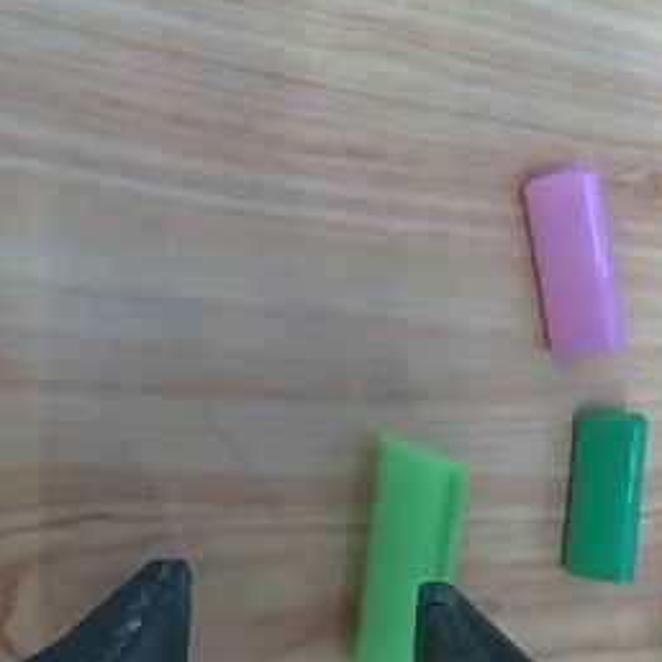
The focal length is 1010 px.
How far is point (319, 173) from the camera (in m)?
0.15
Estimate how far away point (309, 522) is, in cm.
16.2
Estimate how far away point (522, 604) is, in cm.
18.6
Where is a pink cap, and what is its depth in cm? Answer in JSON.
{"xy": [568, 198], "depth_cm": 16.3}
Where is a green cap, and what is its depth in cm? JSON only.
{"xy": [419, 511], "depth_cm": 16.1}
